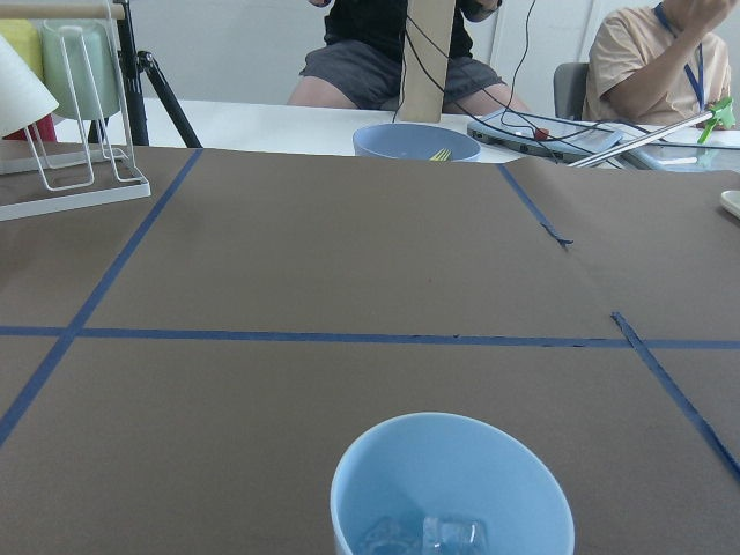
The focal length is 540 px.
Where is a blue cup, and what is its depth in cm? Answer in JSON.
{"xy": [420, 465], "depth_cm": 21.1}
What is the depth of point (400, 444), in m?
0.205
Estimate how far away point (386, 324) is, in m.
0.399
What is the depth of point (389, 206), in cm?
58.5
